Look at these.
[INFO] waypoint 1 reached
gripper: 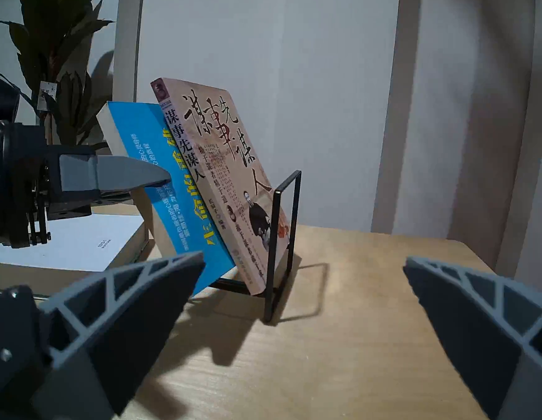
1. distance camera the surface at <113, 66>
136 centimeters.
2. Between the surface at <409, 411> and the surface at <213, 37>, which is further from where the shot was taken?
The surface at <213, 37>.
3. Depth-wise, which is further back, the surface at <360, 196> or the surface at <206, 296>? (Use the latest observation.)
The surface at <360, 196>.
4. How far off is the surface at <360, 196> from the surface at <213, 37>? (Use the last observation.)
108 centimeters.
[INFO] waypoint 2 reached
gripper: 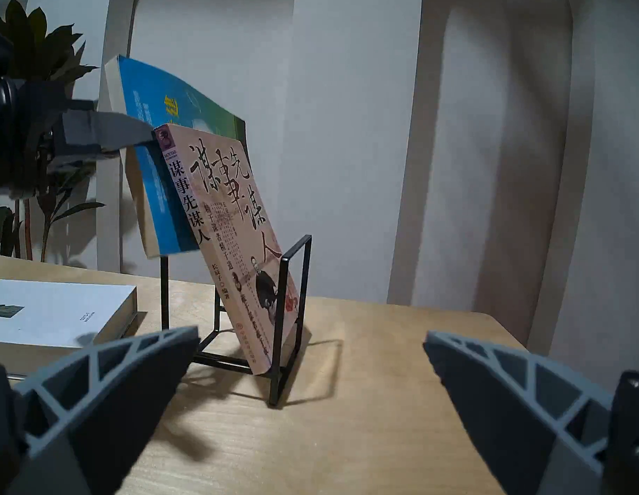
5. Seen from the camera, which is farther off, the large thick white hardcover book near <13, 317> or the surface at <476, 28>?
The surface at <476, 28>.
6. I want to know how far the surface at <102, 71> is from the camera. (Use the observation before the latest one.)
137 centimeters.
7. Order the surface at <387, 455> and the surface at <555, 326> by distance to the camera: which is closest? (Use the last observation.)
The surface at <387, 455>.
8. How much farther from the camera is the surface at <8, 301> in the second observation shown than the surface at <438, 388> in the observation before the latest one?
10 centimeters.
